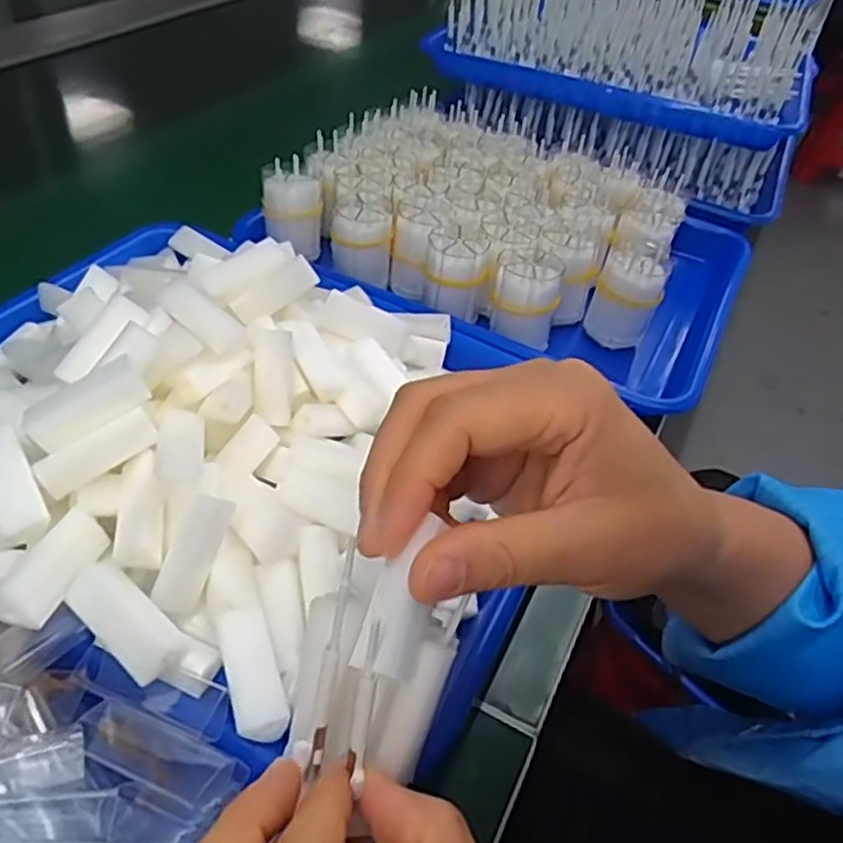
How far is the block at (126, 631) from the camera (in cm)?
25.8
